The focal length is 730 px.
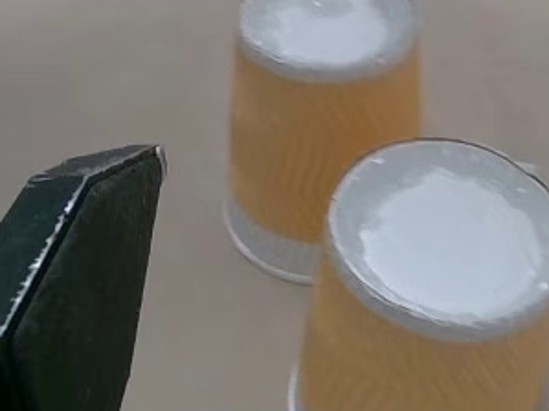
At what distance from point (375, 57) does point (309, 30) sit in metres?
0.02

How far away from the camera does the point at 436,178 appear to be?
0.548 feet

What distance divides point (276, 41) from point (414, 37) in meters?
0.04

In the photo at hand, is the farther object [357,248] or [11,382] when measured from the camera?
[357,248]

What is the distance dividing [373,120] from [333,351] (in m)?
0.07

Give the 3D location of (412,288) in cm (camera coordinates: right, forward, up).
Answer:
(2.8, 14.8, -1.7)

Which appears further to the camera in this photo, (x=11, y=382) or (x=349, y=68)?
(x=349, y=68)

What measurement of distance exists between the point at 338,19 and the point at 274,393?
113 mm

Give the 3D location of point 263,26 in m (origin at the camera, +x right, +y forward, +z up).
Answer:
(-0.003, 0.207, 0.052)

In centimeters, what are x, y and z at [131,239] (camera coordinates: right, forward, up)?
(-1.7, 9.1, -0.4)

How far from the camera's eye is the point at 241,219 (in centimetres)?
24.9

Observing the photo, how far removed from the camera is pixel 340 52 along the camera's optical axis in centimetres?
19.9

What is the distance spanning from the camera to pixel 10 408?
2.49 inches

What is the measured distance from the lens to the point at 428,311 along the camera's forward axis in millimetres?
145

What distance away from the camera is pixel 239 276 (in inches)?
10.02

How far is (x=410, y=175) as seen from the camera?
0.17 metres

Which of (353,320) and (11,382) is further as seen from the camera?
(353,320)

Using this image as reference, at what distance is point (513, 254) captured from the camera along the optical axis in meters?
0.15

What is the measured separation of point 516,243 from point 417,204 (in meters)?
0.02

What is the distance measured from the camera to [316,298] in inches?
6.90

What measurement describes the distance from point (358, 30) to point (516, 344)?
10.0 cm
